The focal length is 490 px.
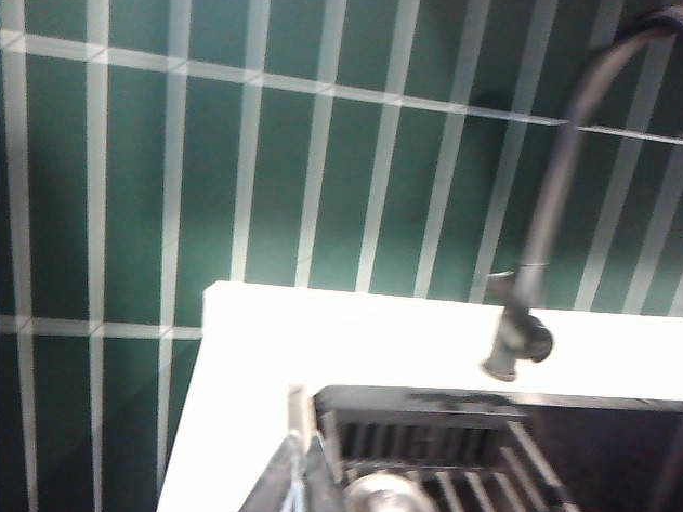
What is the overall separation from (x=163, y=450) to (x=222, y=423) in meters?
0.270

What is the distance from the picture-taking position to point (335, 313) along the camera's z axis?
613 millimetres

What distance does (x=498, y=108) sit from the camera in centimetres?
57.3

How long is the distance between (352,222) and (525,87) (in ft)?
0.836

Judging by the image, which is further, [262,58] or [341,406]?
[262,58]

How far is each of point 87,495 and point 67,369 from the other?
18.5 cm

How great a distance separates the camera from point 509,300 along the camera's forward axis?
0.502 m

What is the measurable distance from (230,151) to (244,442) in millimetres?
308

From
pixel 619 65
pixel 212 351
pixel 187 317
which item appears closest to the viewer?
pixel 619 65

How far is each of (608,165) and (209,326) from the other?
53.4 centimetres

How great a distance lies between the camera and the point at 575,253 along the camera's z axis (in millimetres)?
646

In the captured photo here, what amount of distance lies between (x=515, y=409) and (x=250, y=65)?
45.7 cm

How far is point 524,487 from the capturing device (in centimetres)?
46.3

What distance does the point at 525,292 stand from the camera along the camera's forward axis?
0.551m

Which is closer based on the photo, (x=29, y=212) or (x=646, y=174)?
(x=29, y=212)

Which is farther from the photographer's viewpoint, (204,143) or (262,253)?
(262,253)

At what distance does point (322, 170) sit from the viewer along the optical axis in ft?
1.871

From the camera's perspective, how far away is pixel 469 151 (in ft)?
1.919

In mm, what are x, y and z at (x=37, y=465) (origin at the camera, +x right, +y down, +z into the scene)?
(-385, 266, 629)

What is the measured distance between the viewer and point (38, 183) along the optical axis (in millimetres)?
535

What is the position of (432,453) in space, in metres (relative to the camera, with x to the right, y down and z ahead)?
(0.094, 0.203, 0.505)

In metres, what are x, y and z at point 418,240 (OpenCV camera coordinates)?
(0.096, -0.019, 0.612)

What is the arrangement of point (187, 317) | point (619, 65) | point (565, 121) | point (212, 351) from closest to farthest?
point (619, 65), point (565, 121), point (212, 351), point (187, 317)
